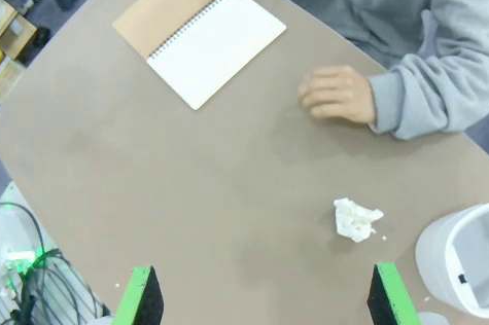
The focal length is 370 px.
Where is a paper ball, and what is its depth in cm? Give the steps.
Location: (356, 219)
Opposite edges: (334, 214), (373, 228)
Size in the image = √((373 - 334)² + (228 - 214)²) = 41 px
Real size ≈ 6.1 cm
Distance from the camera = focal length × real size / size in the image = 370 × 6.1 / 41 = 55.0 cm
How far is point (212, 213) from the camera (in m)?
0.56
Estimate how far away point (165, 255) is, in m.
0.55
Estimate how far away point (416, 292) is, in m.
0.53
